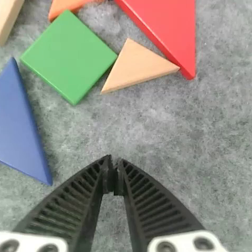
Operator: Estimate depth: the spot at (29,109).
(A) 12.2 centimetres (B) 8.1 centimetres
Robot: (A) 12.2 centimetres
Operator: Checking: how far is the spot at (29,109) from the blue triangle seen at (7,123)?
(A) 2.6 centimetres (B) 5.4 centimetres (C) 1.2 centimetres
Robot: (C) 1.2 centimetres
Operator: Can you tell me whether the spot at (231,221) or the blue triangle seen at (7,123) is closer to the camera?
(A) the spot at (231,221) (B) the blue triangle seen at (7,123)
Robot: (B) the blue triangle seen at (7,123)
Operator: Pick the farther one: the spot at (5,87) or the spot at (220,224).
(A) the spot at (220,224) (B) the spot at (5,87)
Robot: (A) the spot at (220,224)
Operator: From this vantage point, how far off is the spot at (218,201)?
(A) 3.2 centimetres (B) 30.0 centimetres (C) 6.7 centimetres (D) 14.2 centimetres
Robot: (D) 14.2 centimetres
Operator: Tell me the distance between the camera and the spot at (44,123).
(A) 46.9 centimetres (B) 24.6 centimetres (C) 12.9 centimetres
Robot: (C) 12.9 centimetres
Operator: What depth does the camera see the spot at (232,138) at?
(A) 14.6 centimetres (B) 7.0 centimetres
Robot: (A) 14.6 centimetres
